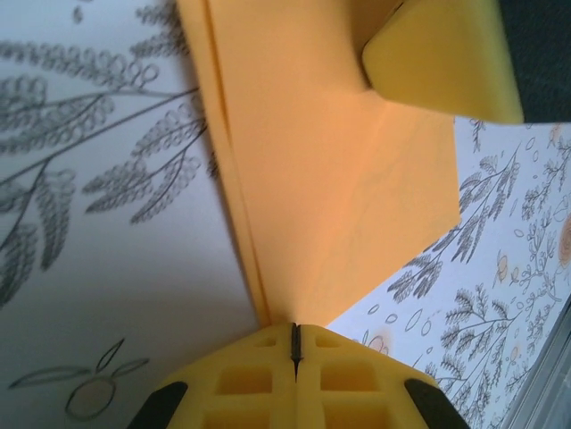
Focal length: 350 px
### does the gripper need to shift right to line up with the orange sheet at (340, 179)
yes

### Guess how far the orange sheet at (340, 179) is from the lens.
0.099 metres

### Need the vertical delta between the gripper's pointing axis and the orange sheet at (340, 179) in gripper coordinates.
up by 0.038 metres

